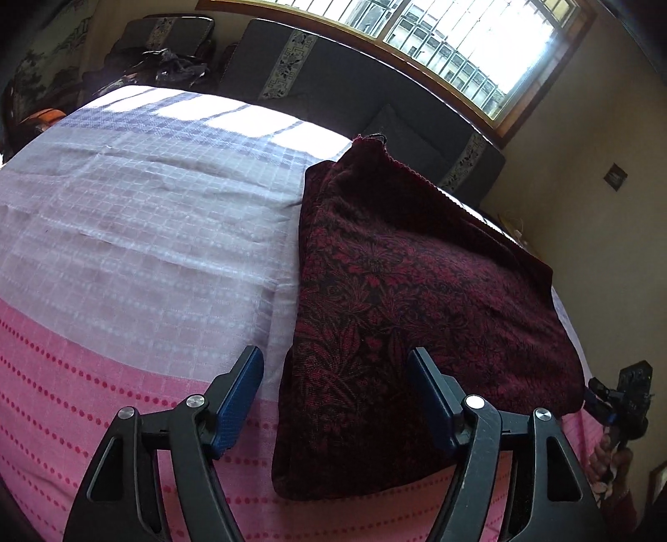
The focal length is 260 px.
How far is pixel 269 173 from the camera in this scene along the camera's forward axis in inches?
9.77

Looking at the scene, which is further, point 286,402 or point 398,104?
point 398,104

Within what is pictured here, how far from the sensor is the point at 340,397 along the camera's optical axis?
10.1 cm

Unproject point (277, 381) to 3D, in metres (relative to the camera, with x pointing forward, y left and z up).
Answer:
(0.129, 0.031, -0.053)

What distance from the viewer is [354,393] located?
0.343 feet

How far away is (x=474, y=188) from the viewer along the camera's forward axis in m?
1.25

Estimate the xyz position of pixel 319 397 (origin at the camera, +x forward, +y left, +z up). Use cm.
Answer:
(9.8, 0.6, -4.8)

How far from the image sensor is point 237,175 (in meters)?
0.22

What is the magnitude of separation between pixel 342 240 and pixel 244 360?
3.53 inches

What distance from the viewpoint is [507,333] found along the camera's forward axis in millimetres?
181

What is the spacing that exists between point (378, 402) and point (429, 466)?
0.05m

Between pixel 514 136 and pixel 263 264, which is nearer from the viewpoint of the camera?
pixel 263 264

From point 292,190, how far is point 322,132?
22.5cm

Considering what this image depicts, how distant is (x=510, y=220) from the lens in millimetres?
1370

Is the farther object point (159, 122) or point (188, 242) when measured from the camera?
point (159, 122)

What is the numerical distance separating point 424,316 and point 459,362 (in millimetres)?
38

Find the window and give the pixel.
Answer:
(450, 46)

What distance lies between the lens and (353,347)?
116 millimetres

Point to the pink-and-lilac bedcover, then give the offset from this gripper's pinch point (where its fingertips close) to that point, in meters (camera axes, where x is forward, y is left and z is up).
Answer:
[138, 233], offset (0.007, 0.135, 0.069)
